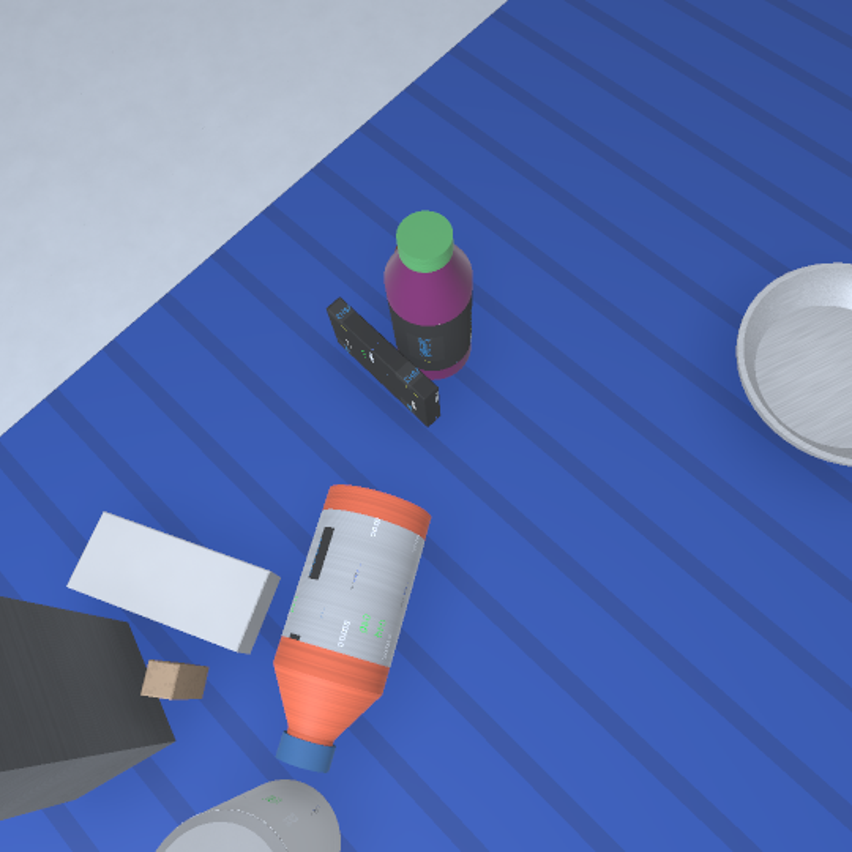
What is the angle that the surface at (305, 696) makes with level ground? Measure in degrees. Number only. 34
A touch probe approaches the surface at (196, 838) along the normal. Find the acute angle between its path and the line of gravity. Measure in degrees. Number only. 1
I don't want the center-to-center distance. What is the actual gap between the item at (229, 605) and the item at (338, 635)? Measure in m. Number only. 0.02
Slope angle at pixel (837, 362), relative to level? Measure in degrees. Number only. 0
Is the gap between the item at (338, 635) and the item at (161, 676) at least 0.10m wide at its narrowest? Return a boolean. False
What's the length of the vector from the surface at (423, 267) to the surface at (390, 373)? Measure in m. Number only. 0.09
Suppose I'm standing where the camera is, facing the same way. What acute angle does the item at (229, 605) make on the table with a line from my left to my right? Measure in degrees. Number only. 19
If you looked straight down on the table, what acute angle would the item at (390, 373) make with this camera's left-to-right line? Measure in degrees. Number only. 46
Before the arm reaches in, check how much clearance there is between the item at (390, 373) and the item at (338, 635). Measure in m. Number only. 0.06
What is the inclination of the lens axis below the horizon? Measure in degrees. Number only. 70
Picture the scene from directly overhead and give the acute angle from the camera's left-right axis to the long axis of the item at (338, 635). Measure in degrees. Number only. 75
